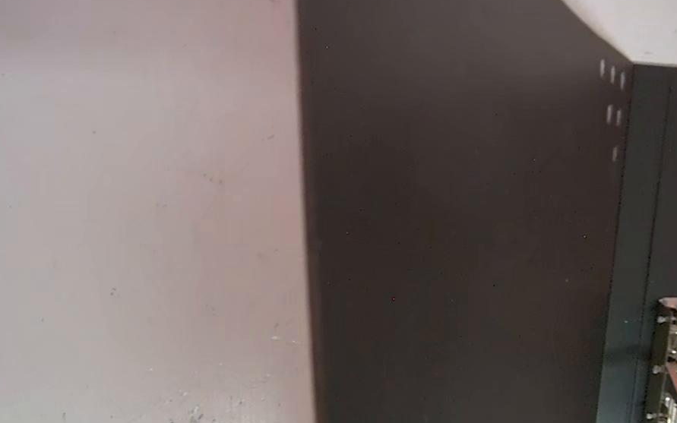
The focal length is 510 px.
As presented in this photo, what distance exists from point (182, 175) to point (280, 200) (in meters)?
0.040

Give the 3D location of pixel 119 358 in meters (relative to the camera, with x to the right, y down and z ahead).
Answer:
(-0.092, 0.059, 0.215)

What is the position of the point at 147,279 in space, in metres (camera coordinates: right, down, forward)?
(-0.078, 0.028, 0.215)

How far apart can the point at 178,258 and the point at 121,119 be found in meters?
0.055

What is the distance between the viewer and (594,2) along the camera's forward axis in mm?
231

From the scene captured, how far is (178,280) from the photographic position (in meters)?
0.216

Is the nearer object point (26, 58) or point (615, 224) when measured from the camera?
point (26, 58)

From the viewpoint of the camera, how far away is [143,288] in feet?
0.704

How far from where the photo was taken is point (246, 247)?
0.219 m

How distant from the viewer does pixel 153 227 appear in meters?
0.214

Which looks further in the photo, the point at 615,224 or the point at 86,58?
the point at 615,224

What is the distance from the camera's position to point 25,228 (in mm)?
209

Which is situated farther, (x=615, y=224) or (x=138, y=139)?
(x=615, y=224)

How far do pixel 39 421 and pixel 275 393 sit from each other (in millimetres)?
97

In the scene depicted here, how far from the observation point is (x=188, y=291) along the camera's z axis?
0.712 feet

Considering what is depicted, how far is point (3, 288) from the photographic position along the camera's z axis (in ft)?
0.685

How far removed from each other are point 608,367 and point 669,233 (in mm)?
69

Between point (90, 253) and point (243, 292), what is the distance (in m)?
0.062

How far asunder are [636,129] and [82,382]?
269 millimetres

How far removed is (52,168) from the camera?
0.209 metres

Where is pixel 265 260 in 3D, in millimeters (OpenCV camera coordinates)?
(-31, 21, 220)
